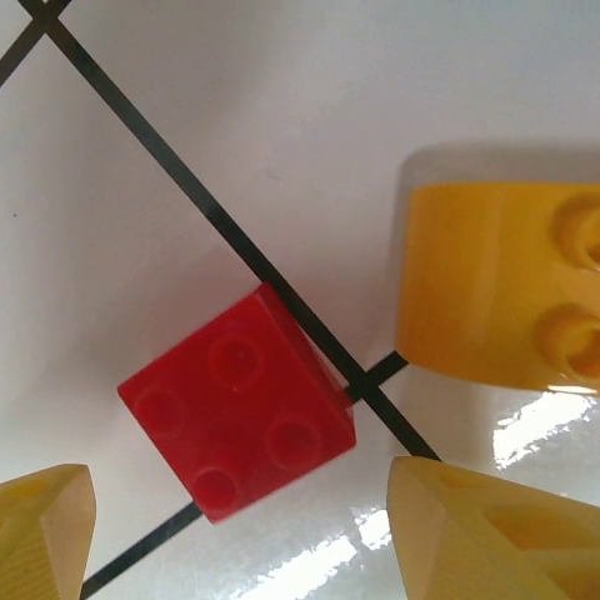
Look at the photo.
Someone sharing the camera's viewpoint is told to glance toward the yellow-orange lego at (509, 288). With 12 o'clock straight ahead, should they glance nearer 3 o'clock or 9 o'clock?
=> 3 o'clock
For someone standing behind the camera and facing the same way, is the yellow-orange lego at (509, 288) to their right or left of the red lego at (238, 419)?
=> Right
